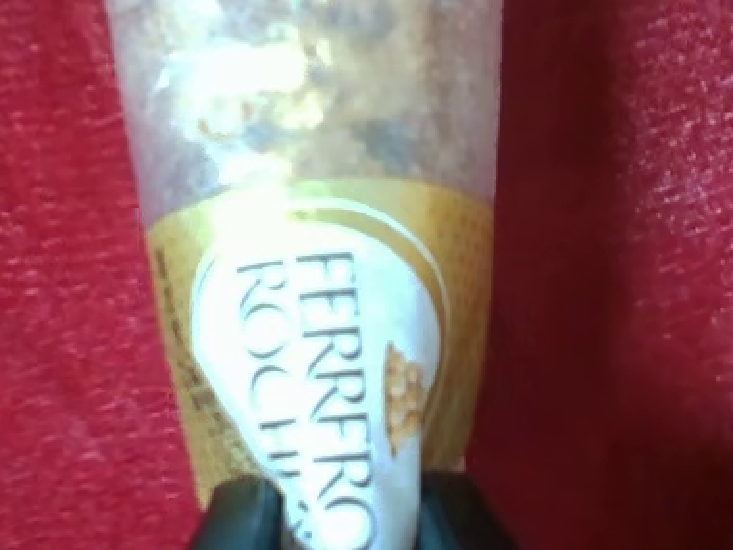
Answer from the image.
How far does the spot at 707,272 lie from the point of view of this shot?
about 16.9 centimetres
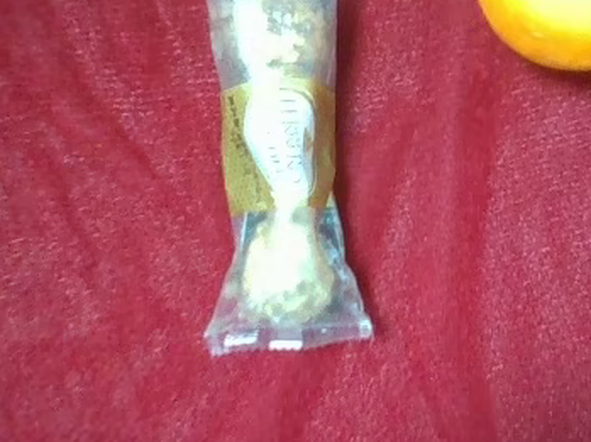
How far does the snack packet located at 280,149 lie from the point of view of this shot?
about 33.1 centimetres
